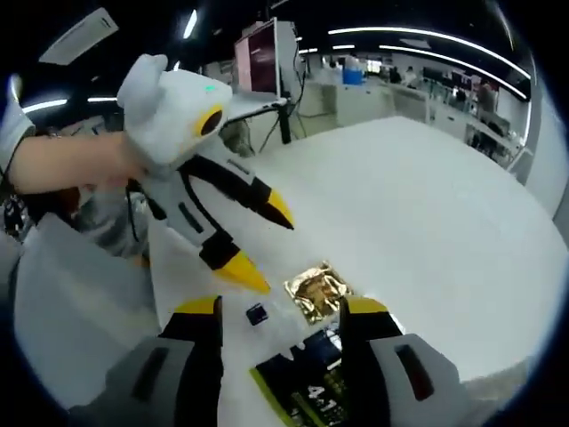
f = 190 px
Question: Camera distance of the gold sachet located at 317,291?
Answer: 20.4 cm

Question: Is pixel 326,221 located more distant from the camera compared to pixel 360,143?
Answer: Nope

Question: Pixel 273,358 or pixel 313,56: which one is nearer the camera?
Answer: Pixel 273,358

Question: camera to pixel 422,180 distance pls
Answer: 33.7 cm

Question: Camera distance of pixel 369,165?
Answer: 40.1 cm

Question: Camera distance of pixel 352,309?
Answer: 8.7 cm

